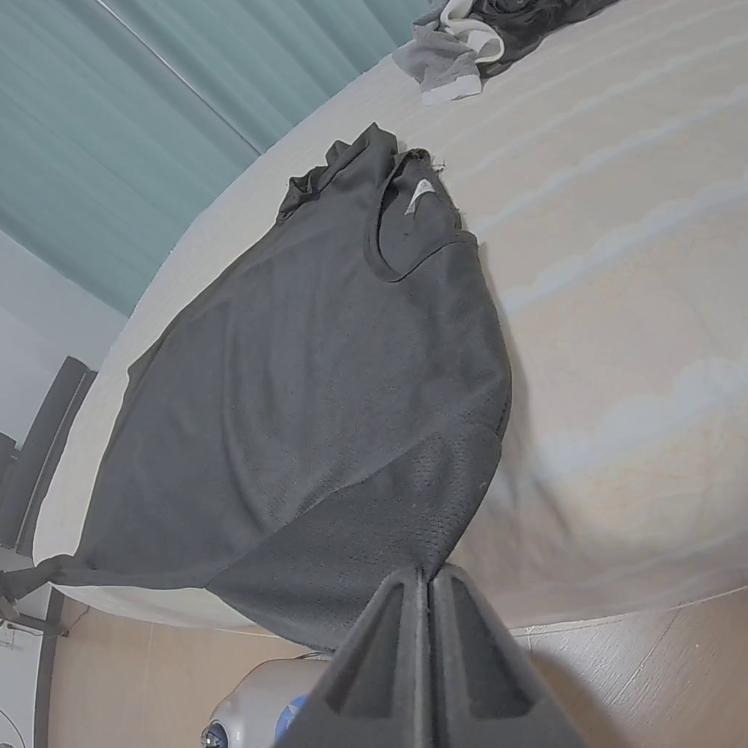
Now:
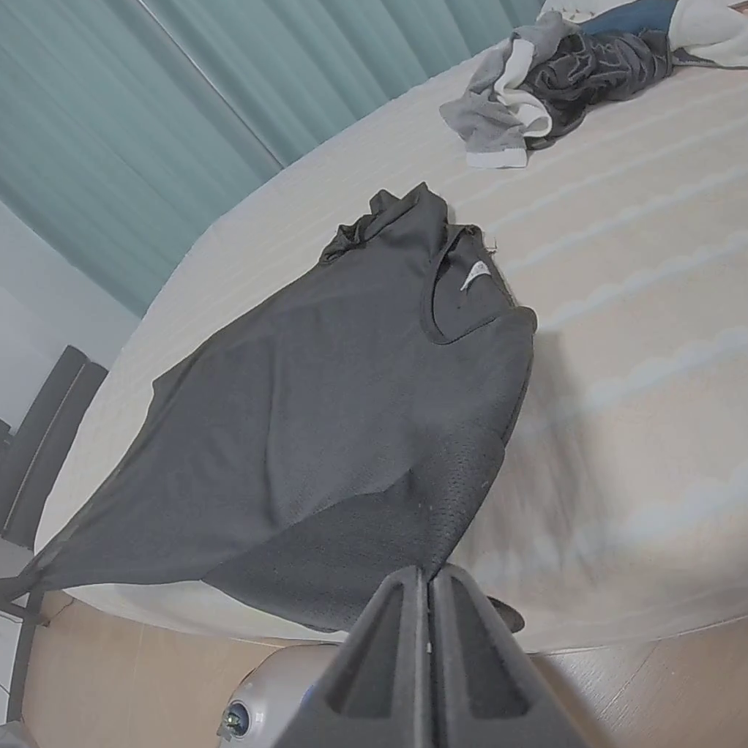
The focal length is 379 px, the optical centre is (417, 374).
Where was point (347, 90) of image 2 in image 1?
[319, 71]
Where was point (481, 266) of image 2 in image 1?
[424, 184]
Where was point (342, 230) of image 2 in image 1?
[294, 183]
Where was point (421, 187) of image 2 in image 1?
[372, 127]
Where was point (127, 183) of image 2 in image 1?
[110, 188]
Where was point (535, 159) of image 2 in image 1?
[489, 85]
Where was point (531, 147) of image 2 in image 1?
[485, 74]
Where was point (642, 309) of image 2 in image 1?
[602, 184]
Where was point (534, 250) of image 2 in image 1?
[482, 158]
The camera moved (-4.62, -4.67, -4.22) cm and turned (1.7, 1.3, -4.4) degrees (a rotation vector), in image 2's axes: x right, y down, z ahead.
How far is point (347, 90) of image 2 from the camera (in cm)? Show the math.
In image 1: (319, 71)
Lens distortion: too large to triangulate
Depth ≈ 136.0 cm
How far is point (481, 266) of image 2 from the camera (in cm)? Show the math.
In image 1: (424, 184)
Lens distortion: too large to triangulate
Depth ≈ 32.1 cm
